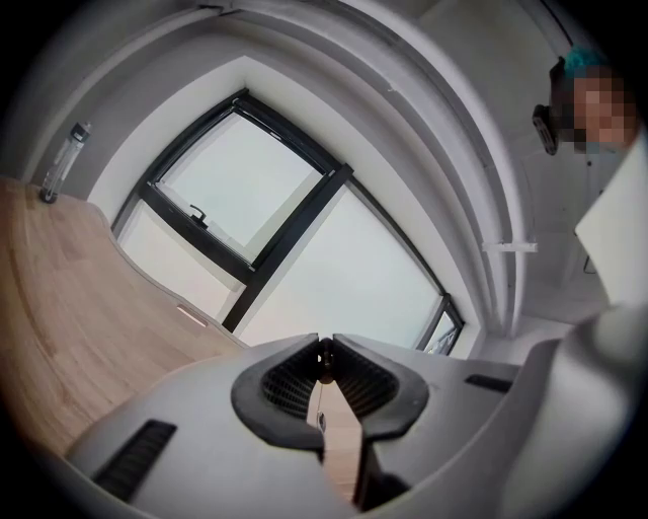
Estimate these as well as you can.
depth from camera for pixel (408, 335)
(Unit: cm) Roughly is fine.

131 centimeters

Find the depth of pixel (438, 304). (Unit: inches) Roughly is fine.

56 inches

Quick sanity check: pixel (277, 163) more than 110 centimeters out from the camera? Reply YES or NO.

NO

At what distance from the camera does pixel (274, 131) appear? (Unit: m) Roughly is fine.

0.77 meters

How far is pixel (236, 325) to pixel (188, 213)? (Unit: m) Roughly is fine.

0.67 meters

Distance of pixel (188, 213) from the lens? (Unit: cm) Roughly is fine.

67 centimeters

